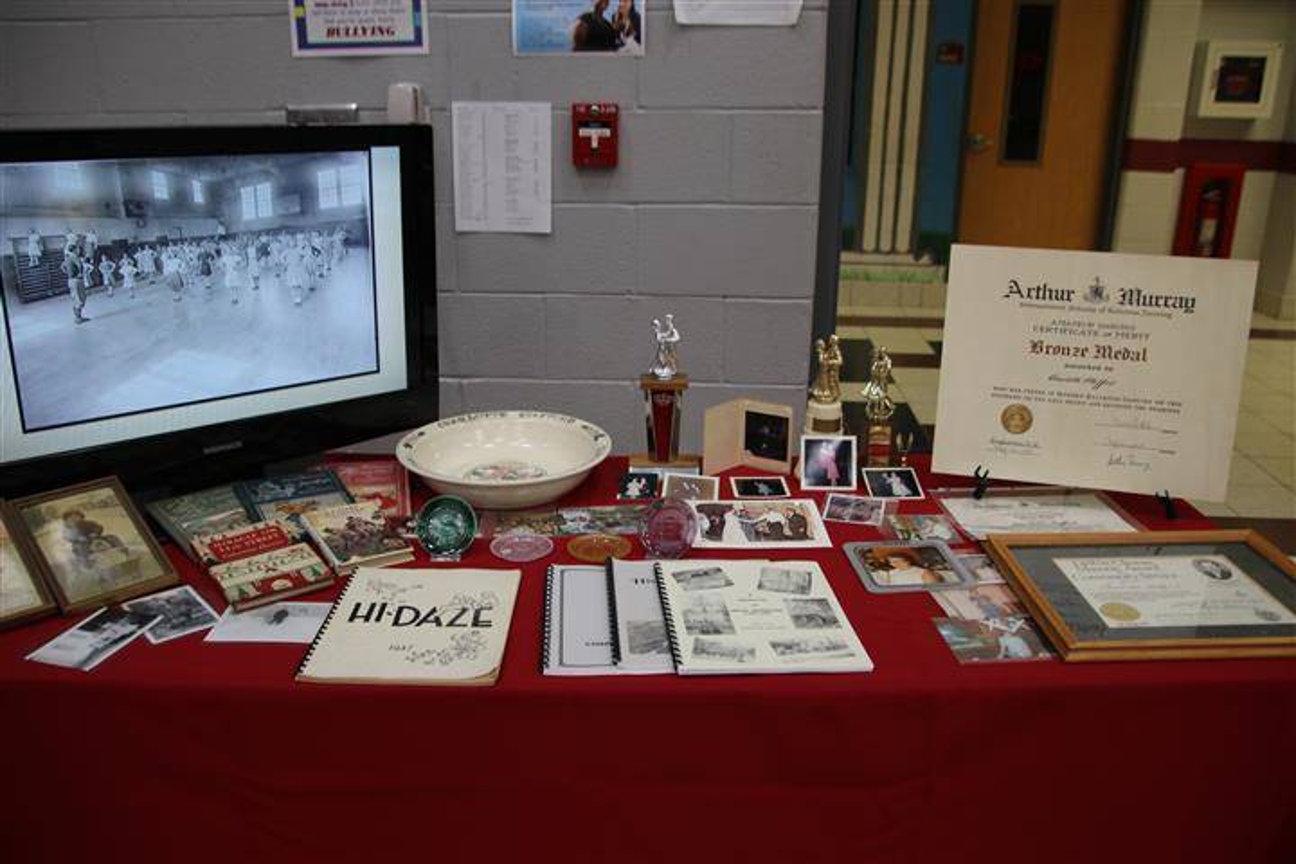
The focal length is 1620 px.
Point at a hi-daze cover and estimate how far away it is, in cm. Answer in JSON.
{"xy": [414, 629], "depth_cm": 174.2}
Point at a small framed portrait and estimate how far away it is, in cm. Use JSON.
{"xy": [92, 544], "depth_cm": 178.9}
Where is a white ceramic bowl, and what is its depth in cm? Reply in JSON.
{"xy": [504, 456], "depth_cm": 210.2}
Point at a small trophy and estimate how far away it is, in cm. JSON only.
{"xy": [665, 404], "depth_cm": 206.0}
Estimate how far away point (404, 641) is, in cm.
172.1
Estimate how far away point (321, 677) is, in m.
1.661
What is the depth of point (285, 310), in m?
1.950
